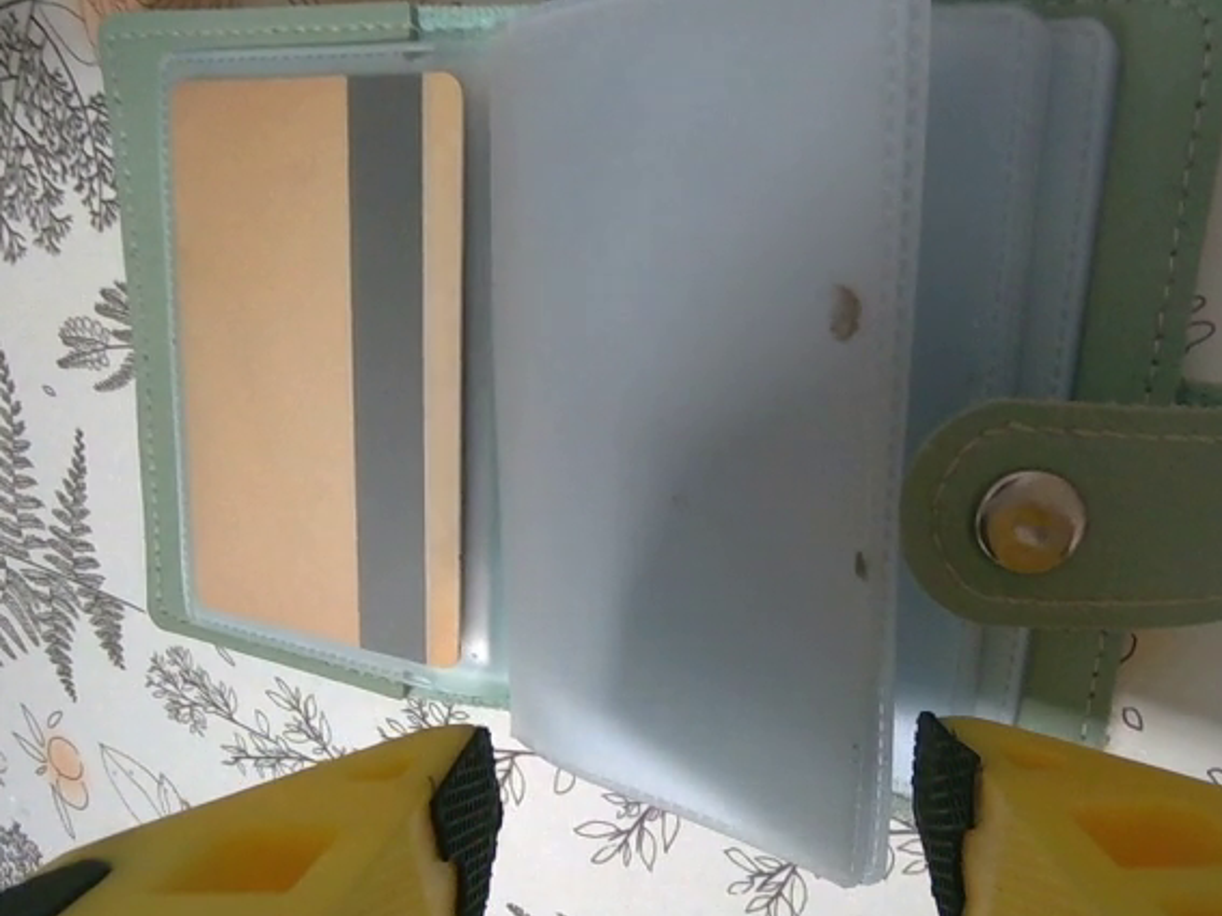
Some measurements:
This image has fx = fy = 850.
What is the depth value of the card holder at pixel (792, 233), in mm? 81 millimetres
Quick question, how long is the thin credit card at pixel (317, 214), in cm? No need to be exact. 9 centimetres
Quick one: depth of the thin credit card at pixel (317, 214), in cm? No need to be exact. 12 centimetres
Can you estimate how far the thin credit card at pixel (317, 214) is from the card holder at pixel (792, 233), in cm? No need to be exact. 8 centimetres
